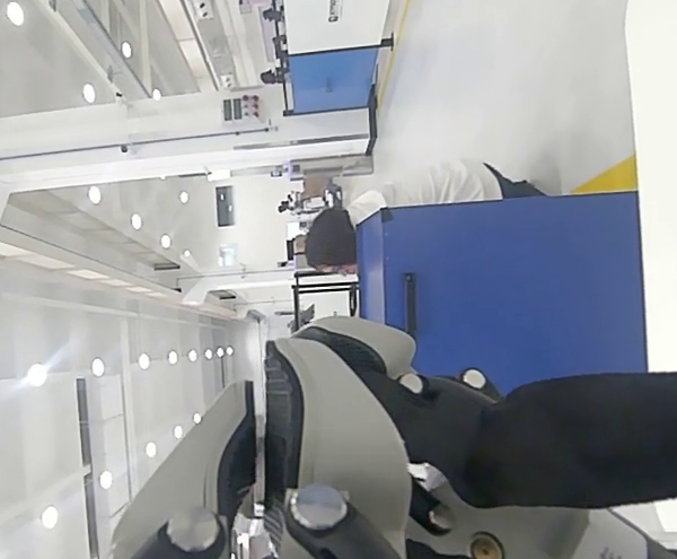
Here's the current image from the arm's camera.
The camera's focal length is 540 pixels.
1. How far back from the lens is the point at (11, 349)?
5.591 m.
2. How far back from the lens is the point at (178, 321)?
8.124 m.
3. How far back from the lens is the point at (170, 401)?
7.582 m.
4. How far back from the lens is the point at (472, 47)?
3.322 m.
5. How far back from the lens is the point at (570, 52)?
2.249 m.
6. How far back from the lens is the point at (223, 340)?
8.206 m.
